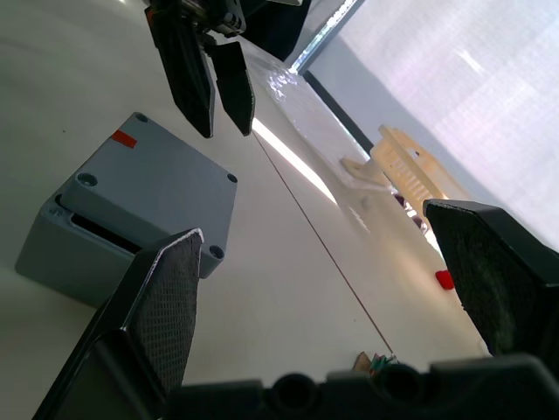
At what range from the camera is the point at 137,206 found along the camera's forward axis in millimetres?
132

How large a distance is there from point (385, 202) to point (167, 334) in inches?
20.46

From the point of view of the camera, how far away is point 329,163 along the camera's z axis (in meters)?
0.507

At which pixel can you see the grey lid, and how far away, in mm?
(153,179), 148 mm

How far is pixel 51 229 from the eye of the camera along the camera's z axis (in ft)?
0.393

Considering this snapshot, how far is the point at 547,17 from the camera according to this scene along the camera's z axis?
79.8 cm

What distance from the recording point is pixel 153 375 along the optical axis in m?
0.064

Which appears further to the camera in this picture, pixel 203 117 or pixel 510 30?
pixel 510 30

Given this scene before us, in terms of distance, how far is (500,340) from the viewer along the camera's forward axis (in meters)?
0.069

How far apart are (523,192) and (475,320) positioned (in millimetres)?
924

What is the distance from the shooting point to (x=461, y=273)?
0.272 ft

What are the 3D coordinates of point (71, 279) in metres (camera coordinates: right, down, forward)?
(-0.085, 0.029, 0.137)

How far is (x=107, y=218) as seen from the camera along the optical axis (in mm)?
128

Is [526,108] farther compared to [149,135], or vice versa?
[526,108]

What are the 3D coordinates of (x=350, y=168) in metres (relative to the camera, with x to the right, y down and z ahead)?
(0.111, -0.063, 0.544)

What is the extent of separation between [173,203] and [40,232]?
48 mm

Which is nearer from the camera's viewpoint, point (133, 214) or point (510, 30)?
point (133, 214)
